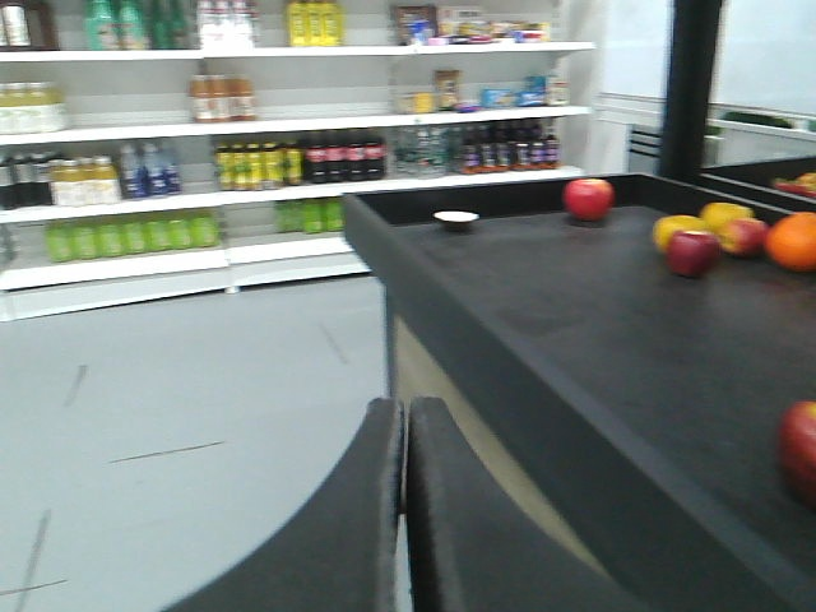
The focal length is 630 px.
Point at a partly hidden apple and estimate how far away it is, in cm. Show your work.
Position in the image: (797, 427)
Edges: (796, 403), (796, 494)
Size in the image = 494 - 403 = 91 px
Real size ≈ 7.2 cm
Distance = focal length · real size / size in the image = 630 · 7.2 / 91 = 49.8 cm
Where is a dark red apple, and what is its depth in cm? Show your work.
Position in the image: (692, 251)
Edges: (692, 231), (692, 277)
Size in the image = 277 - 231 = 46 px
Real size ≈ 7.3 cm
Distance = focal length · real size / size in the image = 630 · 7.3 / 46 = 100.0 cm
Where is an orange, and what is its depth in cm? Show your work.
Position in the image: (792, 239)
Edges: (790, 214), (790, 269)
Size in the image = 269 - 214 = 55 px
Real size ≈ 8.9 cm
Distance = focal length · real size / size in the image = 630 · 8.9 / 55 = 101.9 cm
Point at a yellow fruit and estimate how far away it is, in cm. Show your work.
Position in the image: (672, 223)
Edges: (653, 239), (697, 217)
Size in the image = √((697 - 653)² + (239 - 217)²) = 49 px
Real size ≈ 8.3 cm
Distance = focal length · real size / size in the image = 630 · 8.3 / 49 = 106.7 cm
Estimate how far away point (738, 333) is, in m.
0.82
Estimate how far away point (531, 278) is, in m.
1.01
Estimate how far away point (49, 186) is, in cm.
266.4
